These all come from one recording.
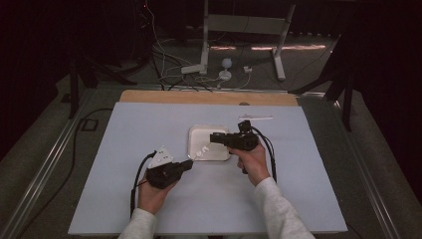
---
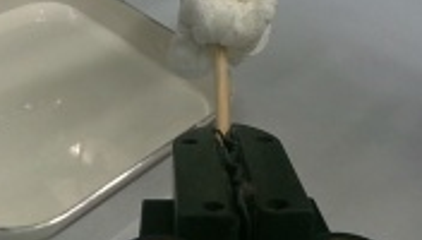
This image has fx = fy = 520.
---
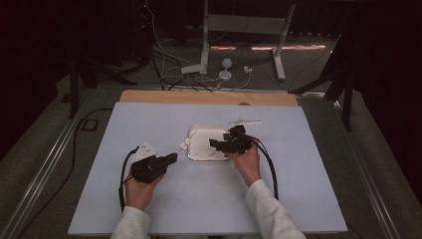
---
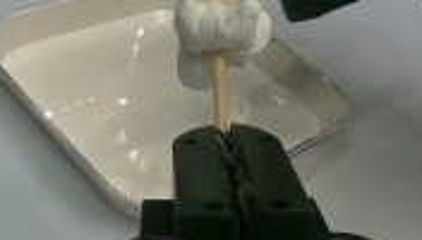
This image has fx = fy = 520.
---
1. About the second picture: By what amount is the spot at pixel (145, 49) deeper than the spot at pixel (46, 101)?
Roughly 42 mm.
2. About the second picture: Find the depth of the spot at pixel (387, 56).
348 mm from the camera.
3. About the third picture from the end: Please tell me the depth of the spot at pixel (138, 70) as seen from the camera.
Around 280 mm.
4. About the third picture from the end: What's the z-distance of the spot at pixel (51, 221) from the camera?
180 mm from the camera.
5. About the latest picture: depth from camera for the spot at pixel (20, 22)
I'd estimate 274 mm.
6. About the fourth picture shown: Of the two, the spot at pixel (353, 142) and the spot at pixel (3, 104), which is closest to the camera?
I'd say the spot at pixel (3, 104).
